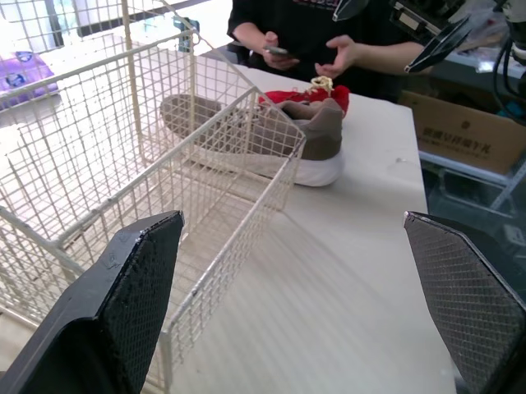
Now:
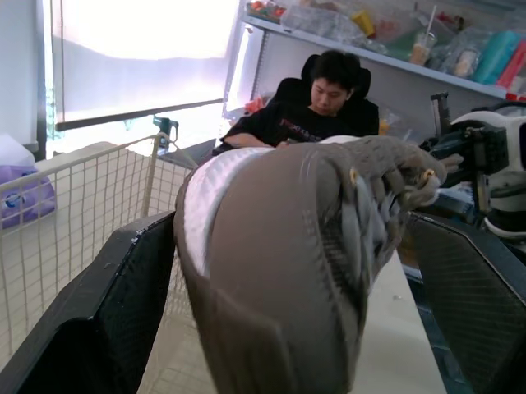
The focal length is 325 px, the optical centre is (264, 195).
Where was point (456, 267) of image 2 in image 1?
on the gripper
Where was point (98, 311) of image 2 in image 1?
on the gripper
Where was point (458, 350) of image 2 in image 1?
on the gripper
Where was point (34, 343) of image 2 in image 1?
on the gripper
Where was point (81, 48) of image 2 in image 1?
out of view
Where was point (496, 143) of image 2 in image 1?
out of view
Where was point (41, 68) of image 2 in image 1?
out of view
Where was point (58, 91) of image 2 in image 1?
out of view
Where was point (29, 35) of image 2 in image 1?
out of view
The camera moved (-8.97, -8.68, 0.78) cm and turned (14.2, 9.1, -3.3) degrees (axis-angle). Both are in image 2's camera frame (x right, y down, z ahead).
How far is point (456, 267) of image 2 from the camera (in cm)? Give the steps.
Same point in image 1: it moves with the camera, so can't triangulate
Estimated depth ~ 7.6 cm
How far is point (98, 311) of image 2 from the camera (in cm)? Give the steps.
Same point in image 1: it moves with the camera, so can't triangulate
Estimated depth ~ 5.7 cm
